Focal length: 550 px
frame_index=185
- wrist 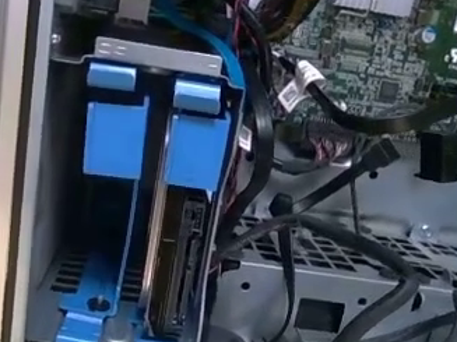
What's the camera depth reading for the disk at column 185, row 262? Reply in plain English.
21.5 cm or so.

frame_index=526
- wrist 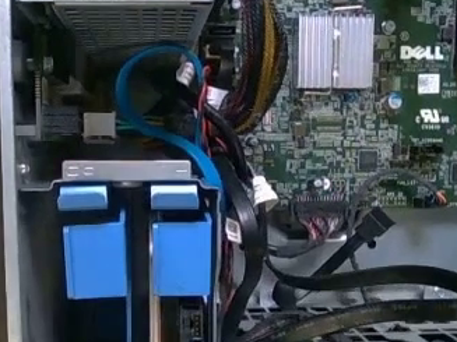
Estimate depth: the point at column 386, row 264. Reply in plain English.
Around 36.0 cm.

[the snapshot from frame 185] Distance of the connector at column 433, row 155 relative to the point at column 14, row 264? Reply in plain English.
~14.2 cm

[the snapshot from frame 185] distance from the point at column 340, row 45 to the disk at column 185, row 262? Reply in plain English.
roughly 18.1 cm

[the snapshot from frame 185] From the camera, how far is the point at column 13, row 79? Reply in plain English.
It's 33.3 cm away.

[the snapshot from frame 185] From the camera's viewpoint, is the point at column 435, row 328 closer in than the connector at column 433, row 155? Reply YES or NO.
NO

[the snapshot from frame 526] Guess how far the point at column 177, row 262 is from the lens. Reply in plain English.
Maybe 19.0 cm.

